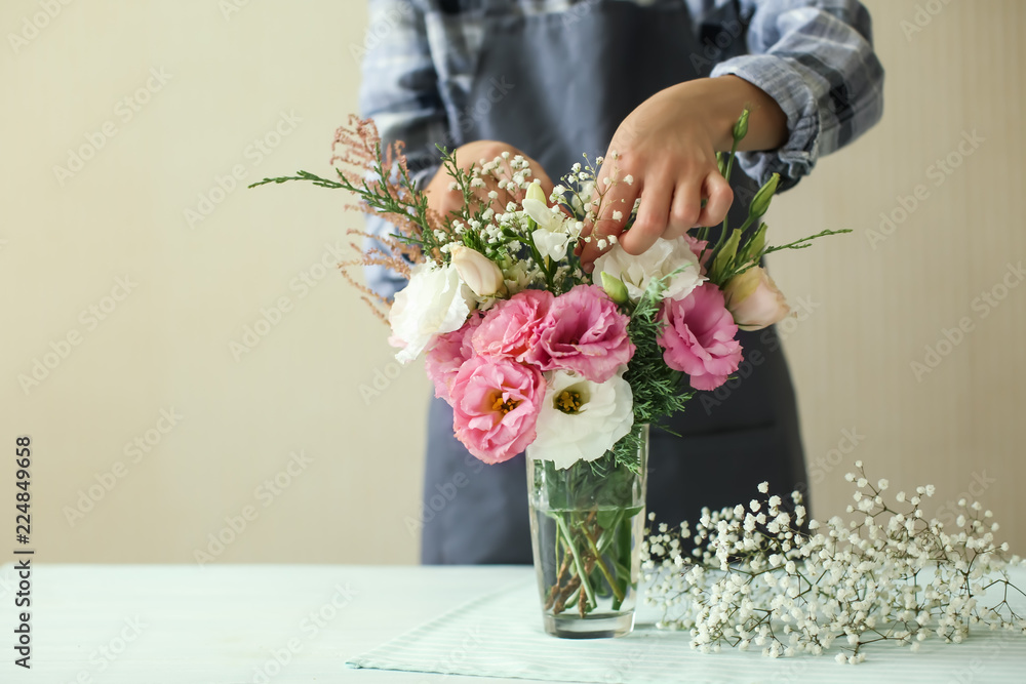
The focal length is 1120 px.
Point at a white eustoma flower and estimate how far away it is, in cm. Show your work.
Position in the image: (654, 268)
Endpoints: (595, 266), (700, 270)
Size in pixels = √((700 - 595)² + (270 - 266)²) = 105 px
Physical size ≈ 7.1 cm
Depth = focal length × physical size / size in pixels = 1120 × 7.1 / 105 = 75.7 cm
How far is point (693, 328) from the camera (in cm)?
76.3
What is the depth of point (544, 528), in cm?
81.7
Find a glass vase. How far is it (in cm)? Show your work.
Position in the image: (589, 538)
Endpoints: (579, 637), (632, 428)
Size in pixels = √((632 - 579)² + (637 - 428)²) = 216 px
Physical size ≈ 15.6 cm
Depth = focal length × physical size / size in pixels = 1120 × 15.6 / 216 = 80.9 cm
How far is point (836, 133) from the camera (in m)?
1.004
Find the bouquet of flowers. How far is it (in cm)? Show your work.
Position in the image: (558, 332)
Endpoints: (357, 119), (636, 578)
Size in pixels = √((636 - 357)² + (578 - 119)²) = 537 px
Physical size ≈ 36.5 cm
Depth = focal length × physical size / size in pixels = 1120 × 36.5 / 537 = 76.1 cm
